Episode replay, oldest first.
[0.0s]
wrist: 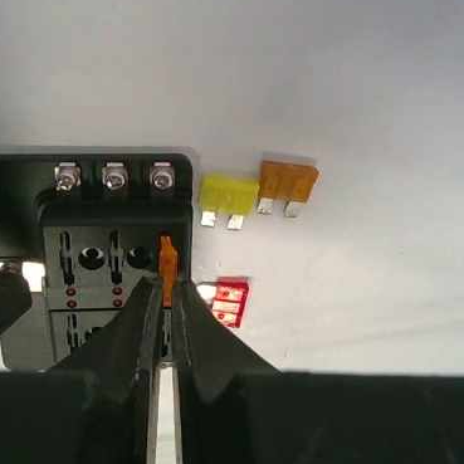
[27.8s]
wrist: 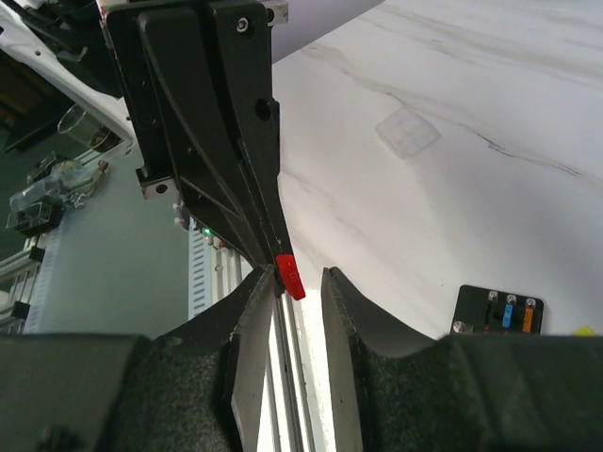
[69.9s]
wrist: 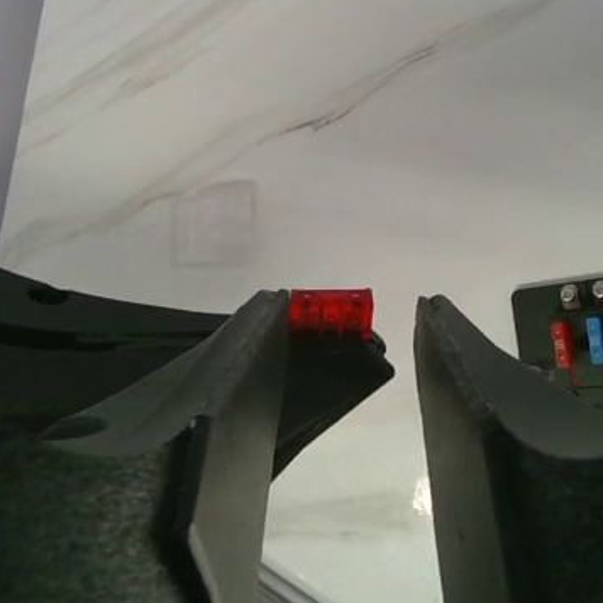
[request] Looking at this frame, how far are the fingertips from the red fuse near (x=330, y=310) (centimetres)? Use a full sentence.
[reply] Distance from the claw tips to the red fuse near (x=330, y=310) is estimated at 0.4 centimeters.
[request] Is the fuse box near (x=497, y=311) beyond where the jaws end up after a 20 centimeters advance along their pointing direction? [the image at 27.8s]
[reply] Nope
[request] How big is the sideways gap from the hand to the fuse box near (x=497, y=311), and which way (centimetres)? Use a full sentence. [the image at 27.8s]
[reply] In the left-right direction, the fuse box near (x=497, y=311) is displaced from the claw by 17.6 centimeters right.
